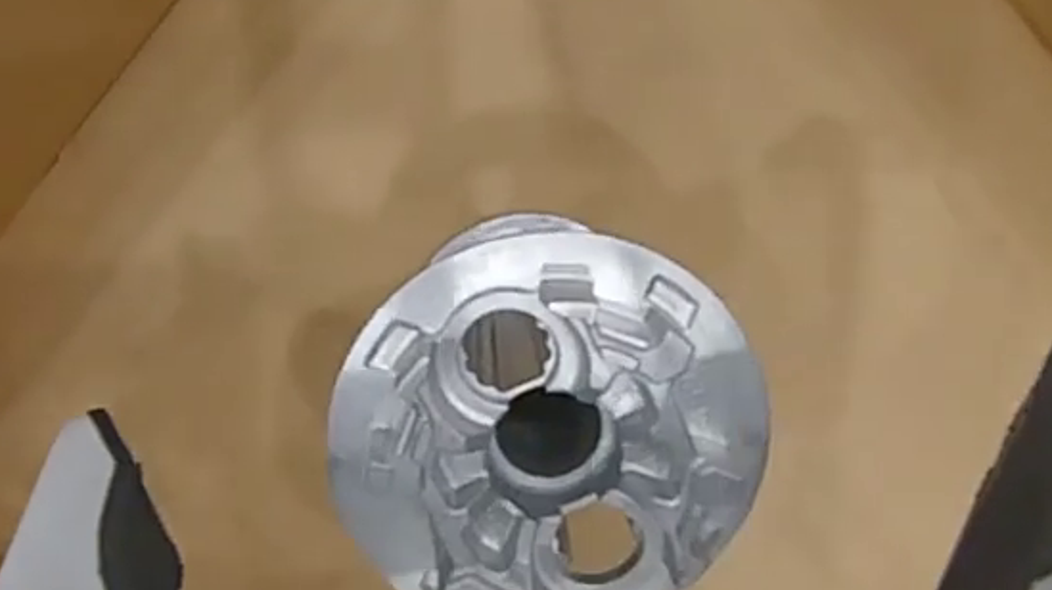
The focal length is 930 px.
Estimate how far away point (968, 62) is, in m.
0.17
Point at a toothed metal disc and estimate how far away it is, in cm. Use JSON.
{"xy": [548, 426], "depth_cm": 11.9}
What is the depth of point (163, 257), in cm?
16.4
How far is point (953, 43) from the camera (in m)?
0.17
